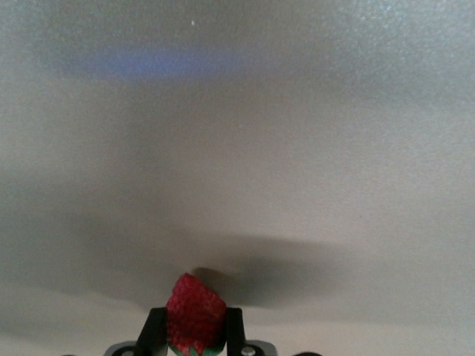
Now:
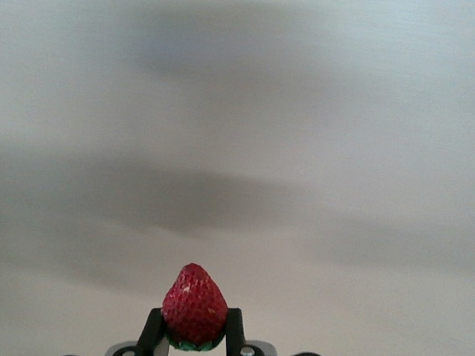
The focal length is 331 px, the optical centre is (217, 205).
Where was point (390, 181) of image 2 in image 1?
[357, 130]
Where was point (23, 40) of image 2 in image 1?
out of view
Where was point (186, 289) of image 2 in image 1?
moved
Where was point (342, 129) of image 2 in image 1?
[261, 29]
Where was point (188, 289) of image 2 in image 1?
moved
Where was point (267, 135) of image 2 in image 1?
[124, 53]
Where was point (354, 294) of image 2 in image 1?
[310, 314]
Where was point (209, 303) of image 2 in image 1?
moved
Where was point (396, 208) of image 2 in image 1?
[371, 178]
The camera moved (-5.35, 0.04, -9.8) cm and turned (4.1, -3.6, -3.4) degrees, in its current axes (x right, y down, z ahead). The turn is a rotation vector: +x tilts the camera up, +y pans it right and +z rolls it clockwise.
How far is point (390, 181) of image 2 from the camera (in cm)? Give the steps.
In image 1: (357, 130)
Lens distortion: small
Without the rotation = (357, 130) rotated by (-4.1, 3.6, 3.4) degrees = (384, 162)
Parallax in y = 162 - 181 = -19 px
Pixels from centre = 162 - 205 = -43 px
Depth = (focal length * move down - pixels from centre * move ahead) / parallax = (331 * 0.04 - (-43) * (-9.8)) / (-19) = (13.24 - 421.4) / (-19) = -408.16 / (-19) = 21.5 cm
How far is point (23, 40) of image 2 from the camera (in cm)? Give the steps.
In image 1: out of view, so can't triangulate
Estimated depth ≈ 21.7 cm
